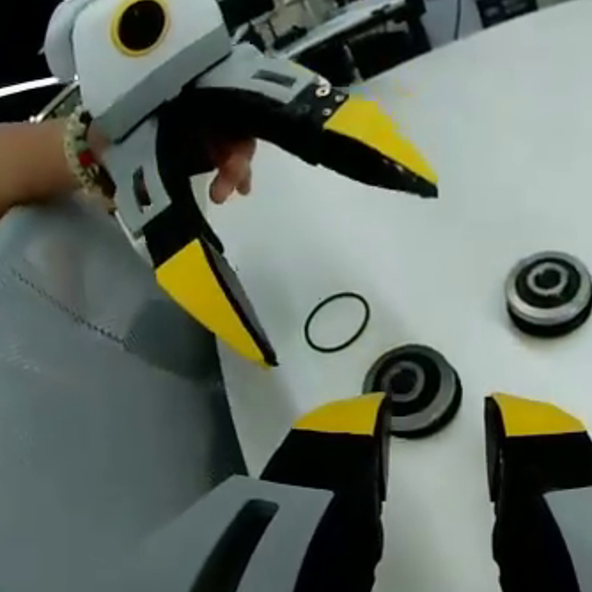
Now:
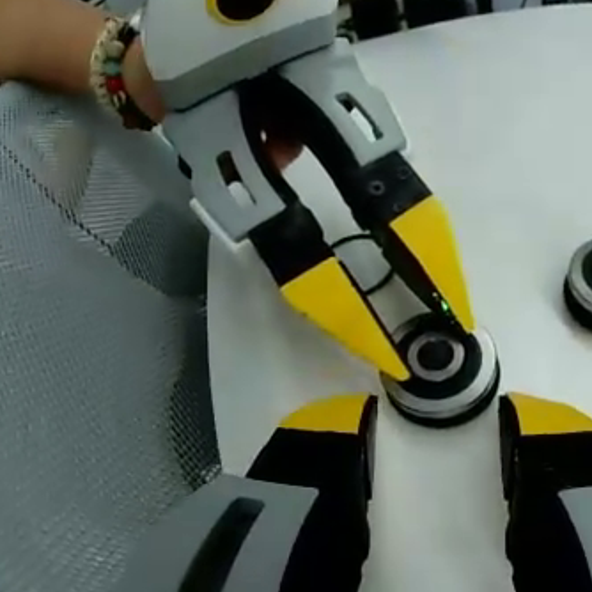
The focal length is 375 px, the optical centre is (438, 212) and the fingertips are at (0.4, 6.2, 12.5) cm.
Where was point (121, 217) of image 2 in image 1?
[124, 311]
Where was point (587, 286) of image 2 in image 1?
[521, 300]
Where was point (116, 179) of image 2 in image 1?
[112, 278]
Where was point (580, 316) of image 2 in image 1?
[522, 325]
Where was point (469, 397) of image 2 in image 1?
[435, 410]
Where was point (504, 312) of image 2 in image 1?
[456, 334]
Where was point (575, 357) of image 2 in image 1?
[523, 361]
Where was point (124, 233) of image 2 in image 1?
[132, 326]
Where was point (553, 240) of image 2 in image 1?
[495, 263]
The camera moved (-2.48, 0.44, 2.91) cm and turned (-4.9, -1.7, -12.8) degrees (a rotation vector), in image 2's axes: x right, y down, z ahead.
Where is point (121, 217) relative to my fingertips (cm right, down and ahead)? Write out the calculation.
Same point in image 1: (124, 311)
Lens distortion: too large to triangulate
Estimated depth: about 17.9 cm
Right of the camera: about -20.6 cm
Down from the camera: about 0.3 cm
Offset = (right, down, depth) - fingertips = (-20.6, 0.3, 17.9) - (0.4, 6.2, 12.5) = (-21.0, -5.9, 5.4) cm
Would the fingertips close on that exact spot? no
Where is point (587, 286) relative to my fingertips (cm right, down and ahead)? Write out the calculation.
Same point in image 1: (521, 300)
Lens distortion: too large to triangulate
Estimated depth: about 13.5 cm
Right of the camera: about 5.8 cm
Down from the camera: about 2.8 cm
Offset = (right, down, depth) - fingertips = (5.8, 2.8, 13.5) - (0.4, 6.2, 12.5) = (5.4, -3.4, 1.0) cm
Would the fingertips close on that exact spot? no
